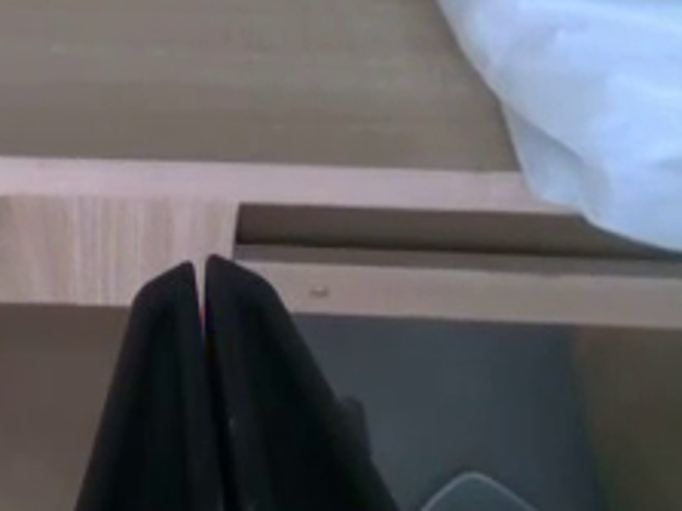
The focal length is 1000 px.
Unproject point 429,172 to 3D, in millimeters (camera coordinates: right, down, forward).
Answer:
(38, -38, 504)

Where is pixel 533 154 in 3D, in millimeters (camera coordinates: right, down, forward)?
(86, -46, 517)

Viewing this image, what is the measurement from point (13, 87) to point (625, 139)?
284mm

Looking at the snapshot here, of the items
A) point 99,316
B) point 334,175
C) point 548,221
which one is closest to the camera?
point 334,175

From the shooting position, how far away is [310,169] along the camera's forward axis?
0.49 m

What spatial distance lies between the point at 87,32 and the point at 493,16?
0.20m

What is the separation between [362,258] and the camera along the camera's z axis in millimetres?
586

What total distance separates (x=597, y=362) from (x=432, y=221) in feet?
2.22

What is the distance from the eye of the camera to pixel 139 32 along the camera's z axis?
21.04 inches

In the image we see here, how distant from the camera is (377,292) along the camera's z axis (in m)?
0.60

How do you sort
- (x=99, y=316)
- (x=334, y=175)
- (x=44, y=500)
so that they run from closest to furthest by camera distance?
(x=334, y=175), (x=44, y=500), (x=99, y=316)

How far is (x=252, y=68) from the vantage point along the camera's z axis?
0.53 m

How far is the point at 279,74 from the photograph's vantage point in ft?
1.74

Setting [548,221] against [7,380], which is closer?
[548,221]

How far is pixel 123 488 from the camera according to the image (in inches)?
3.13

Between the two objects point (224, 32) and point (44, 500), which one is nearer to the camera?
point (224, 32)

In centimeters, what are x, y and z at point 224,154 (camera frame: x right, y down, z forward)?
(-5.8, -4.8, 48.5)

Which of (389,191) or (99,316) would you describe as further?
(99,316)

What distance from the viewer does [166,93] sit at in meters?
0.51

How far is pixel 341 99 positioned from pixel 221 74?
62 millimetres

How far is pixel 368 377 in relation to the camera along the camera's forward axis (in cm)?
122.6

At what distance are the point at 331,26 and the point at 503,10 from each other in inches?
3.96

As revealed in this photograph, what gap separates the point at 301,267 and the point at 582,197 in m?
0.15
